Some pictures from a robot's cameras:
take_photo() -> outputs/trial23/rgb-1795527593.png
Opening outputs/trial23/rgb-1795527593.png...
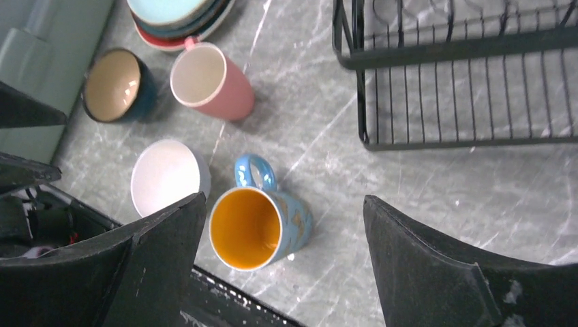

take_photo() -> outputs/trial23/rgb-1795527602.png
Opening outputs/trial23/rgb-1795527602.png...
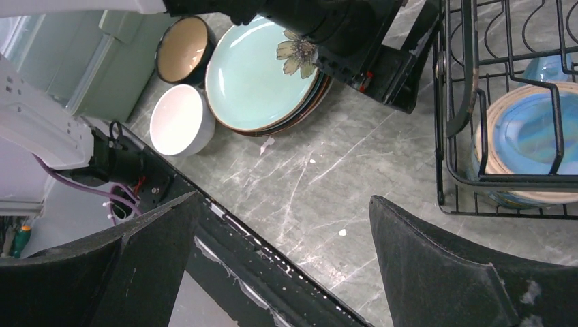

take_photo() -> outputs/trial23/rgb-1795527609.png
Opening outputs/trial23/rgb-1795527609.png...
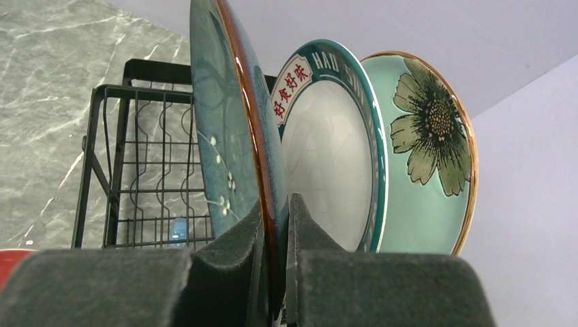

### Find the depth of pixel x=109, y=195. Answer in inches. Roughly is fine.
Pixel x=109, y=195 appears at a camera distance of 13in.

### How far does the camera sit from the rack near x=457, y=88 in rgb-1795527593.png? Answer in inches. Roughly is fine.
The rack near x=457, y=88 in rgb-1795527593.png lies at roughly 14in from the camera.

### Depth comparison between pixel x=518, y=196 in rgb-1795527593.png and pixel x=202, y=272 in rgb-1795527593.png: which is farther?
Ranking pixel x=518, y=196 in rgb-1795527593.png and pixel x=202, y=272 in rgb-1795527593.png by depth, the farther comes out as pixel x=202, y=272 in rgb-1795527593.png.

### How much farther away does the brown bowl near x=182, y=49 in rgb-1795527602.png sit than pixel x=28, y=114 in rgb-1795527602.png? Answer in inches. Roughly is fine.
From the camera, the brown bowl near x=182, y=49 in rgb-1795527602.png is more distant than pixel x=28, y=114 in rgb-1795527602.png by 8in.

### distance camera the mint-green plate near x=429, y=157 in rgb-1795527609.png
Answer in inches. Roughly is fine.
From the look of it, the mint-green plate near x=429, y=157 in rgb-1795527609.png is 8in from the camera.

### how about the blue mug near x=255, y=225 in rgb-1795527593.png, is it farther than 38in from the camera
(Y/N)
N.

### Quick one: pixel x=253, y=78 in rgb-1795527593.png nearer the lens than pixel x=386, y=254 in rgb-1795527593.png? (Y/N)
N.

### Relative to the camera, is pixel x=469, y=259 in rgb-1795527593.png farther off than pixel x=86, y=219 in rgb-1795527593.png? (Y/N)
N.

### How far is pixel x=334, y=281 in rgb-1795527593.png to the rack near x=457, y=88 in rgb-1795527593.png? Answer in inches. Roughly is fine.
Pixel x=334, y=281 in rgb-1795527593.png and the rack near x=457, y=88 in rgb-1795527593.png sit about 11in from each other.

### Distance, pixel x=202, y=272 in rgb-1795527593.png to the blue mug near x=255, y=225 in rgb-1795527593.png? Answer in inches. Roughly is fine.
distance from pixel x=202, y=272 in rgb-1795527593.png to the blue mug near x=255, y=225 in rgb-1795527593.png is roughly 5in

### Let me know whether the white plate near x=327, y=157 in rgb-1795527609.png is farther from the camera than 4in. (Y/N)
Y.

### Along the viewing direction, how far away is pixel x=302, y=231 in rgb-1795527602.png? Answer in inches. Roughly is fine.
From where the picture was taken, pixel x=302, y=231 in rgb-1795527602.png is about 16in away.

